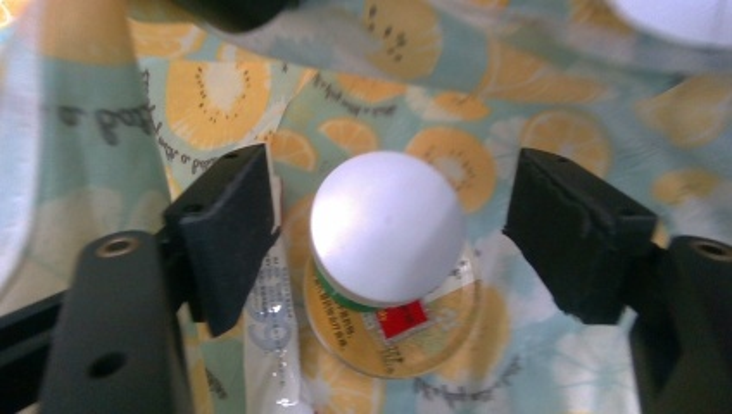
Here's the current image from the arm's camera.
**Give me the width of the white-capped round jar near (x=387, y=219), please. (in cm) Round it. Number only.**
4

**Which is farther from the spot the photo was taken from, the white-capped round jar near (x=387, y=219) or the red label near (x=399, y=318)?**
red label

